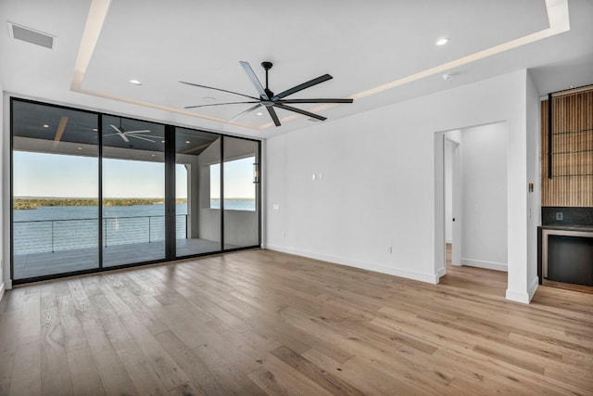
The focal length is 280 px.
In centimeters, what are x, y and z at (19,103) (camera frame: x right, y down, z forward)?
(-432, -148, 435)

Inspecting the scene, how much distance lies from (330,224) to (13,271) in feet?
17.3

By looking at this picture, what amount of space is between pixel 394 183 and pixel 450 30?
2.45 meters

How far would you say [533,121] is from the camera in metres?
3.91

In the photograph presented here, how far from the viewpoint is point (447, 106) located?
413 cm

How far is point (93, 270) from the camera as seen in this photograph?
493 cm

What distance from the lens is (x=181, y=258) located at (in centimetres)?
594

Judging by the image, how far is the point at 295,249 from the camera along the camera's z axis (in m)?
6.57

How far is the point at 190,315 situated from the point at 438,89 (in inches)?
177

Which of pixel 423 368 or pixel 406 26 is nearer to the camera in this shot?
pixel 423 368

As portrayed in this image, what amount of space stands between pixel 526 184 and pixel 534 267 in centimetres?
138

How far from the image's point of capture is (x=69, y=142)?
16.2 ft

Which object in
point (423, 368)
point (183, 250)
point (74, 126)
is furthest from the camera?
point (183, 250)

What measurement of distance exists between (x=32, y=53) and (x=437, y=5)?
4.13 m

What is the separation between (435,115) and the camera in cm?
425

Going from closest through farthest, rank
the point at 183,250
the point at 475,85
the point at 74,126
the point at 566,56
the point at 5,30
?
the point at 5,30 < the point at 566,56 < the point at 475,85 < the point at 74,126 < the point at 183,250

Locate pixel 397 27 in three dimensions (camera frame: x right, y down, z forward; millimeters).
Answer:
(973, -1635, 2670)

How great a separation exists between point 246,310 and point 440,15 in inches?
141

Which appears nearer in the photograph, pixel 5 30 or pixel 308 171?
pixel 5 30

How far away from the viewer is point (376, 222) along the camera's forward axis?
16.3 feet

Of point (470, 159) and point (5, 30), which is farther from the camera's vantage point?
point (470, 159)

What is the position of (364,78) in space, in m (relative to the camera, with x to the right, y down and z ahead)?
(0.94, -1.65, 3.85)

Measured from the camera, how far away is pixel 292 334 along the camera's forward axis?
8.82 ft
